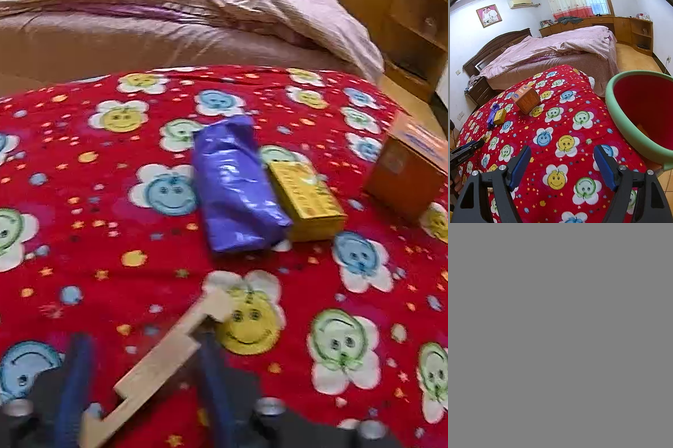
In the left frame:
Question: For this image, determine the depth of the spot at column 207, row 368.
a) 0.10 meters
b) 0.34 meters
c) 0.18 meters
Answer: a

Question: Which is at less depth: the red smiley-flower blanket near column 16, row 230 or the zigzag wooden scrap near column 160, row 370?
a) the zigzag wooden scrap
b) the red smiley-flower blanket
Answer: a

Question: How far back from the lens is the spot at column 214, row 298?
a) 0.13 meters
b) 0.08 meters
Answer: a

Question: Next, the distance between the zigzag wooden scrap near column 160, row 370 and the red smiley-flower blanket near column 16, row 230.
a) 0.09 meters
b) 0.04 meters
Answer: a

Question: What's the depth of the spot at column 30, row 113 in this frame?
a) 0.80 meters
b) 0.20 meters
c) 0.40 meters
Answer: b

